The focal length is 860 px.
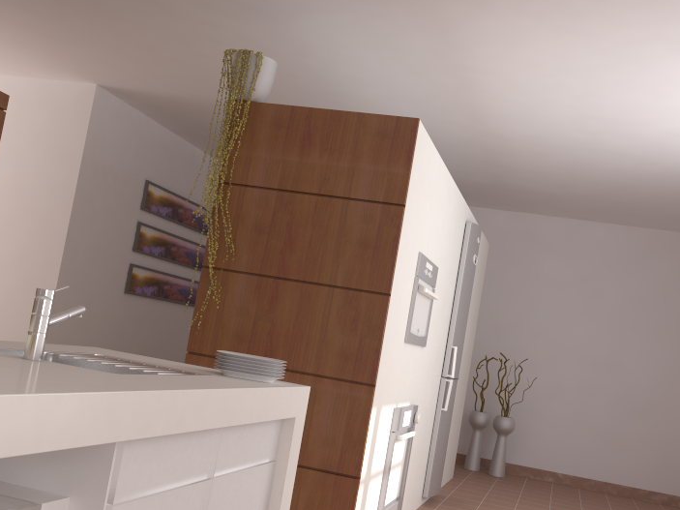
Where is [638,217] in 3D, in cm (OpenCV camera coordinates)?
(267, -34, 759)

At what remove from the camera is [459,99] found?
5.10 meters

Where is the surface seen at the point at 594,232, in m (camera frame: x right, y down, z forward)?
(2.43, -0.21, 8.14)

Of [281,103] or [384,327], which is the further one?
[281,103]

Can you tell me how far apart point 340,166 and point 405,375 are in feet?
3.86

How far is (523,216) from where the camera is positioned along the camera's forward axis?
27.4ft

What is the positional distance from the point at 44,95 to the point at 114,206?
0.96m

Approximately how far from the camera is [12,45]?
5.64m

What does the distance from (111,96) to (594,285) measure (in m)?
4.66

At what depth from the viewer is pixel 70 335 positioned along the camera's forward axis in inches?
251

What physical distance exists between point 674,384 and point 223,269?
5.35 metres

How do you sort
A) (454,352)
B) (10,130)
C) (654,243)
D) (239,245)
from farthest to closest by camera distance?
(654,243)
(10,130)
(454,352)
(239,245)

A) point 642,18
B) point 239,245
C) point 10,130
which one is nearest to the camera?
point 642,18

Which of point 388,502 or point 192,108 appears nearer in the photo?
point 388,502

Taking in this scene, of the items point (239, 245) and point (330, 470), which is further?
point (239, 245)

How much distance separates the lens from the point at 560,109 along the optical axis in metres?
4.96

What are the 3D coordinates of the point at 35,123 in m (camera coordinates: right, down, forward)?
(-2.22, -0.96, 6.35)

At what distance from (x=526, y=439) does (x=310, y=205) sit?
4959 mm

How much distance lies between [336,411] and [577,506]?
3.71m

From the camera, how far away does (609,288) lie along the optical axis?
8.04 m

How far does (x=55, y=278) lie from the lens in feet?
20.1

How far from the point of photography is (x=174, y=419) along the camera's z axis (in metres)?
1.91

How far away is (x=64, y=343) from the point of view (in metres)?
6.30
